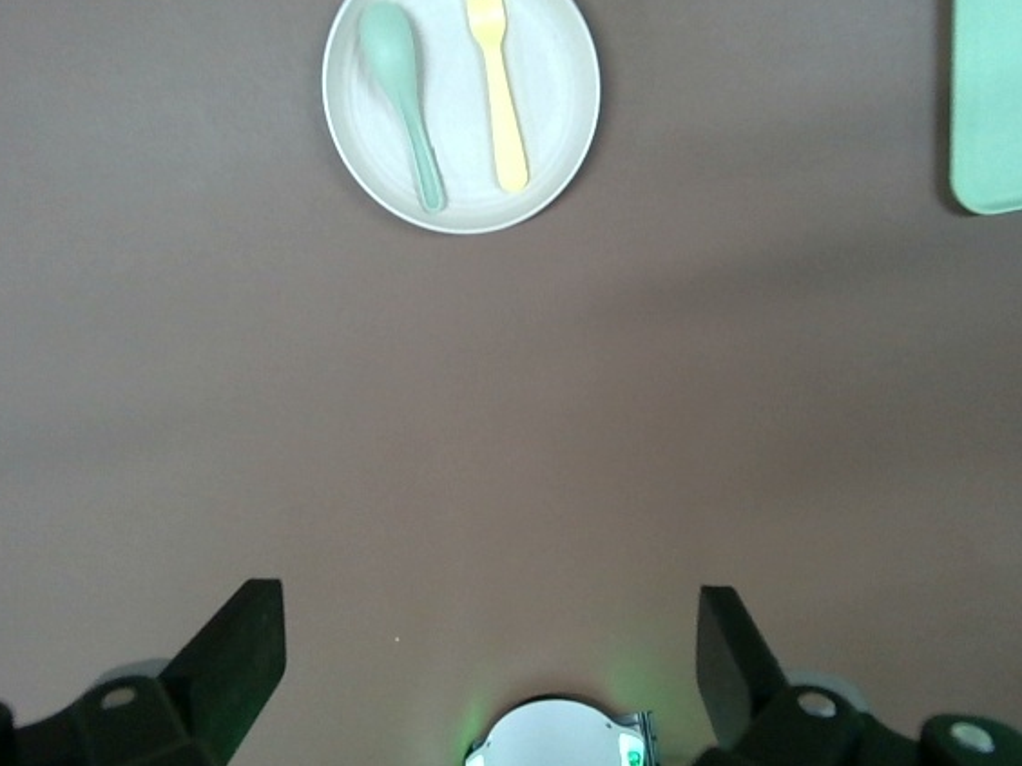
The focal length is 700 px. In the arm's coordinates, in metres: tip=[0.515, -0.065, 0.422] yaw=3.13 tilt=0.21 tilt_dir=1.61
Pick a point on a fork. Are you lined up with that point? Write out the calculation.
Fork: at (497, 73)
Spot straight below the gripper: (517, 287)
Offset right in the image ≈ -0.010 m
Offset up in the image ≈ 0.161 m
Image right, in the arm's axes = (cos(yaw), sin(yaw)) = (cos(3.13), sin(3.13)) = (-1.000, 0.012)
Image up, in the arm's axes = (-sin(yaw), cos(yaw)) = (-0.012, -1.000)
Move = offset right × image right + offset up × image up = -0.010 × (-1.000, 0.012) + 0.161 × (-0.012, -1.000) = (0.008, -0.161) m
Goal = tip + move = (0.515, -0.065) + (0.008, -0.161) = (0.523, -0.226) m
Distance to move = √(0.008² + (-0.161)²) = 0.161 m
Lined up (within 0.02 m)? 0.161 ≥ 0.02, so no
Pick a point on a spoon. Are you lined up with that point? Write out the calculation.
Spoon: at (401, 82)
Spot straight below the gripper: (517, 287)
Offset right in the image ≈ -0.079 m
Offset up in the image ≈ 0.155 m
Image right, in the arm's axes = (cos(yaw), sin(yaw)) = (cos(3.13), sin(3.13)) = (-1.000, 0.012)
Image up, in the arm's axes = (-sin(yaw), cos(yaw)) = (-0.012, -1.000)
Move = offset right × image right + offset up × image up = -0.079 × (-1.000, 0.012) + 0.155 × (-0.012, -1.000) = (0.077, -0.156) m
Goal = tip + move = (0.515, -0.065) + (0.077, -0.156) = (0.592, -0.221) m
Distance to move = √(0.077² + (-0.156)²) = 0.174 m
Lined up (within 0.02 m)? 0.174 ≥ 0.02, so no
